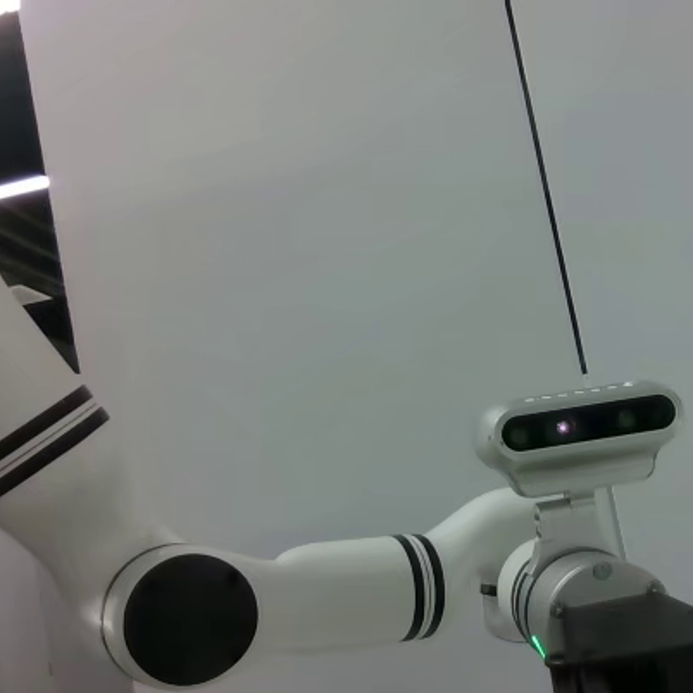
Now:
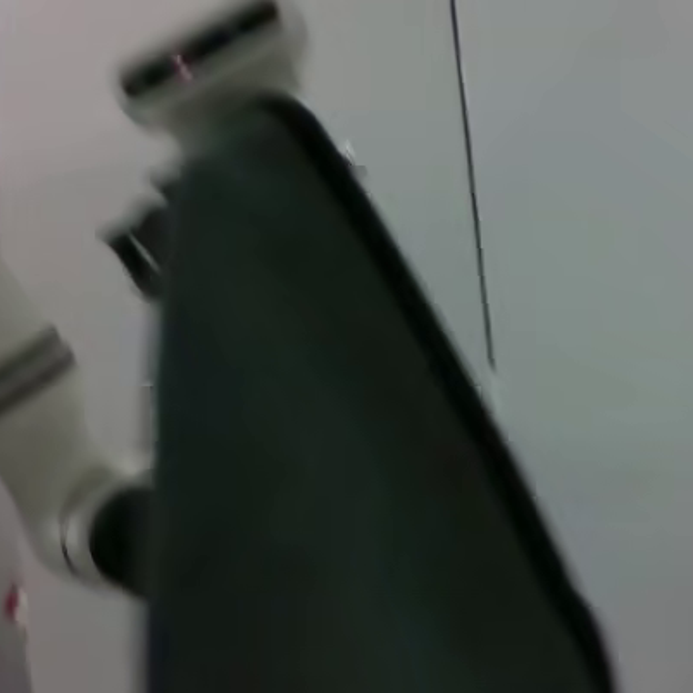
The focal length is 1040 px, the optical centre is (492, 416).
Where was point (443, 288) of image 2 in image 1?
[519, 284]
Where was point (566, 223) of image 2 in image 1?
[645, 198]
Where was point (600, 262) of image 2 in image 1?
[687, 237]
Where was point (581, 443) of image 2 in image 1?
[685, 436]
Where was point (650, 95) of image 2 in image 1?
out of view
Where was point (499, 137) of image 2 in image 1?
[563, 114]
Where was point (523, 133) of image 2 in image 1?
[589, 107]
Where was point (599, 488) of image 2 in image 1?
out of view
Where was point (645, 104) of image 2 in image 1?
out of view
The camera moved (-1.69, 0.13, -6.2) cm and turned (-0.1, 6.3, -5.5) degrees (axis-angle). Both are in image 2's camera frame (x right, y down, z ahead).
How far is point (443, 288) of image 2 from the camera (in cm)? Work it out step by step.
In image 1: (519, 284)
Lens distortion: small
Corrected for the turn = (519, 284) rotated by (0.1, -6.3, 5.5) degrees = (417, 280)
Shift in x = 417 - 443 = -26 px
Pixels from centre = 417 - 492 = -75 px
Depth = (focal length * move right - pixels from centre * move ahead) / shift = (1040 * (-1.69) - (-75) * (-6.2)) / (-26) = (-1757.6 - 465) / (-26) = -2222.6 / (-26) = 85.5 cm
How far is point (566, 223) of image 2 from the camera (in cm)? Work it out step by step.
In image 1: (645, 198)
Lens distortion: small
Corrected for the turn = (645, 198) rotated by (0.1, -6.3, 5.5) degrees = (550, 209)
Shift in x = 550 - 566 = -16 px
Pixels from centre = 550 - 492 = 58 px
Depth = (focal length * move right - pixels from centre * move ahead) / shift = (1040 * (-1.69) - 58 * (-6.2)) / (-16) = (-1757.6 - (-359.6)) / (-16) = -1398 / (-16) = 87.4 cm
